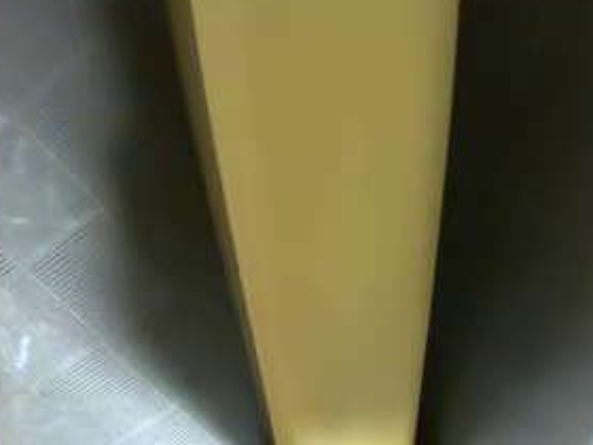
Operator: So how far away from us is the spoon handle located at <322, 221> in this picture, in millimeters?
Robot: I'd estimate 66 millimeters.
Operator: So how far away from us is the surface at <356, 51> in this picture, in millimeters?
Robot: I'd estimate 60 millimeters.
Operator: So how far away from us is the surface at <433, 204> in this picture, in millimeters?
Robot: I'd estimate 68 millimeters.
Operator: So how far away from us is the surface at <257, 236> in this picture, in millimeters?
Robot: I'd estimate 68 millimeters.
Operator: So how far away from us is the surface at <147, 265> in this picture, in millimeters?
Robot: I'd estimate 77 millimeters.
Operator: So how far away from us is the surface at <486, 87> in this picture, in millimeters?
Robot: I'd estimate 67 millimeters.
